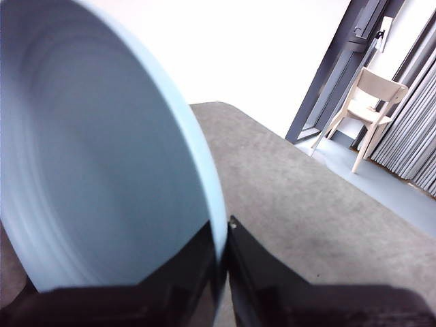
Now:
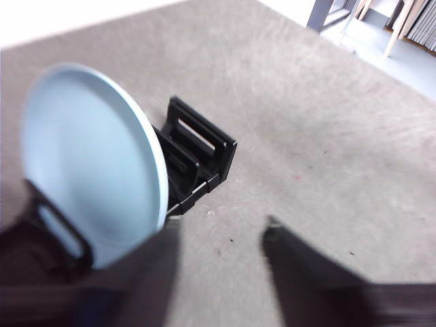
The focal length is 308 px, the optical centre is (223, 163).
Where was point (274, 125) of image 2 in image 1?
[262, 238]
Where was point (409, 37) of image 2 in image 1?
[372, 158]
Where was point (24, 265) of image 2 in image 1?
out of view
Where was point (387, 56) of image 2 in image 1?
[354, 173]
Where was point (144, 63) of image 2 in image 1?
hidden
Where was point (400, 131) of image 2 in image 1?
[388, 256]
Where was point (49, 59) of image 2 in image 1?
hidden
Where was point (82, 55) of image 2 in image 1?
hidden
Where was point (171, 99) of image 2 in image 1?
hidden
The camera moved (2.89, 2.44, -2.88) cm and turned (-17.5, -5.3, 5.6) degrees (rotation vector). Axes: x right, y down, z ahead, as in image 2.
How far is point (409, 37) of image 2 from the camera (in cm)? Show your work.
Match in image 1: (372, 158)
Lens distortion: small
With the camera's turn undone = (372, 158) rotated by (17.5, 5.3, -5.6) degrees = (414, 39)
Parallax in x = 414 - 409 = 5 px, too small to triangulate
Depth by eye: about 282.3 cm
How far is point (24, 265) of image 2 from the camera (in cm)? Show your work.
Match in image 1: out of view, so can't triangulate
Depth by eye: about 32.9 cm
